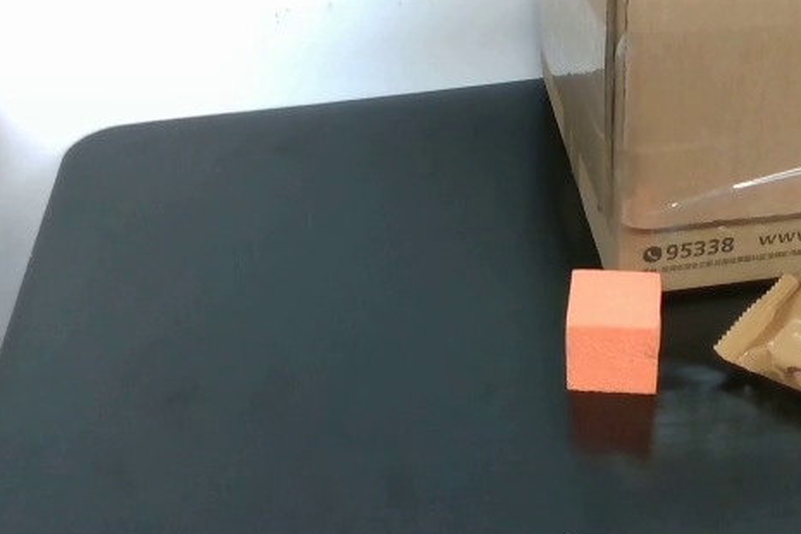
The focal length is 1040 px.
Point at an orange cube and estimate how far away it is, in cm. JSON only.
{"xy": [614, 329], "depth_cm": 39.0}
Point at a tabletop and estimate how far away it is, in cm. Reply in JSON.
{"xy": [288, 414], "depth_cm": 41.2}
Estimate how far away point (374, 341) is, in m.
0.440
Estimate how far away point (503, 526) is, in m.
0.365
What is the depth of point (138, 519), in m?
0.376
